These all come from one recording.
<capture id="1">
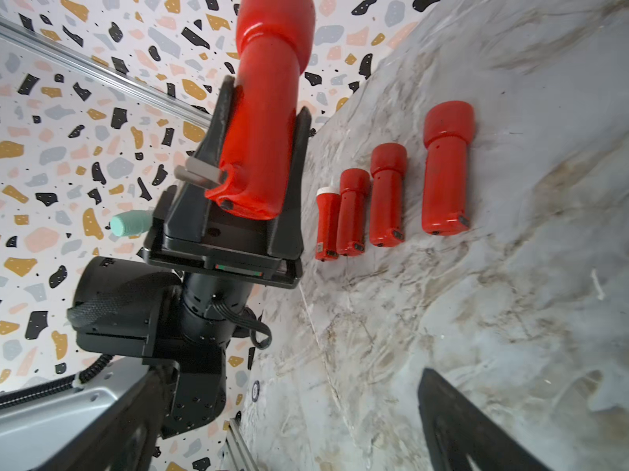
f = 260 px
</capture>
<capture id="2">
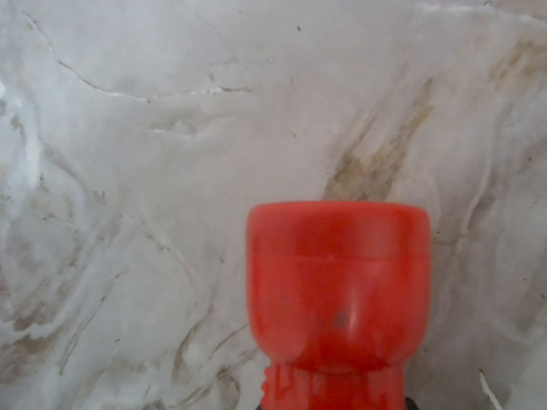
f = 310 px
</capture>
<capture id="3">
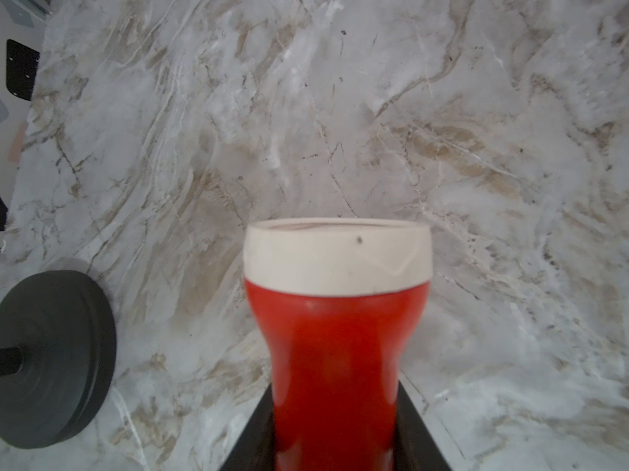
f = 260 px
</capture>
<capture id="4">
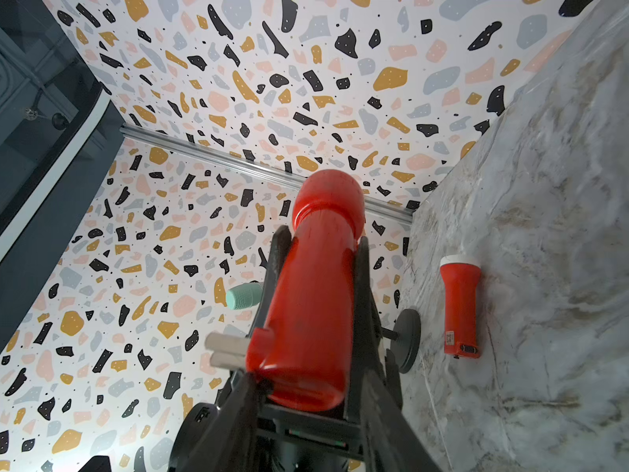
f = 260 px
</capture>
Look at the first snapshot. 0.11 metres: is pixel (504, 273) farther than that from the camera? Yes
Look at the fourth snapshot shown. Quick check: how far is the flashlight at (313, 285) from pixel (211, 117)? ~0.724 metres
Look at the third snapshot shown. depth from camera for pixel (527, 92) ~0.135 metres
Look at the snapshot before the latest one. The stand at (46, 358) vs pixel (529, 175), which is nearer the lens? Pixel (529, 175)
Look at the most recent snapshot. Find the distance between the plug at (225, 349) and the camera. ~0.102 metres
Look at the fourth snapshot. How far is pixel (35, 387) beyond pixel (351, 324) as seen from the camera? ~0.532 metres
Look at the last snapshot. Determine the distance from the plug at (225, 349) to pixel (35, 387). ~0.899 metres
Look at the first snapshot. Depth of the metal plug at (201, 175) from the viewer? ~0.108 metres
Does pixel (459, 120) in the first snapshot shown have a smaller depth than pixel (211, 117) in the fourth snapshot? Yes
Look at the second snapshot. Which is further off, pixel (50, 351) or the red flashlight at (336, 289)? Pixel (50, 351)
